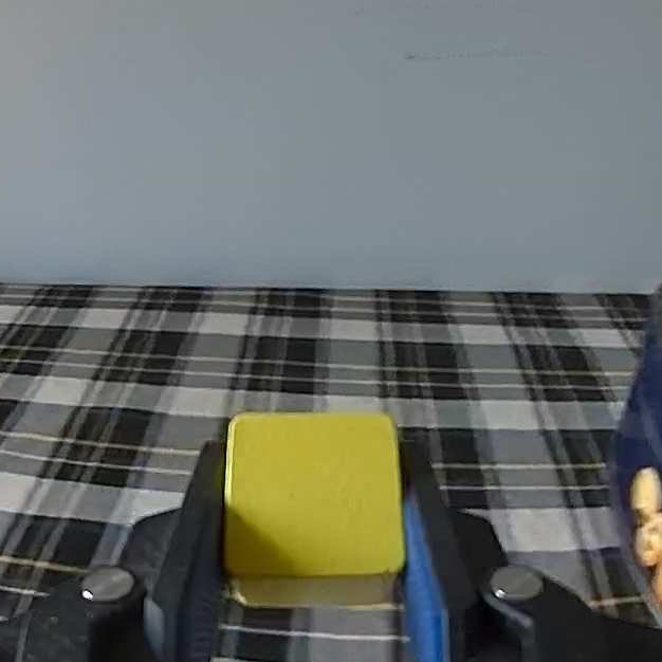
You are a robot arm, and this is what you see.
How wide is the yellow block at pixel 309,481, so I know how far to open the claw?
It's about 1.1 in across.
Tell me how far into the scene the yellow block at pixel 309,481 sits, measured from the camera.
Its depth is about 4.0 in.
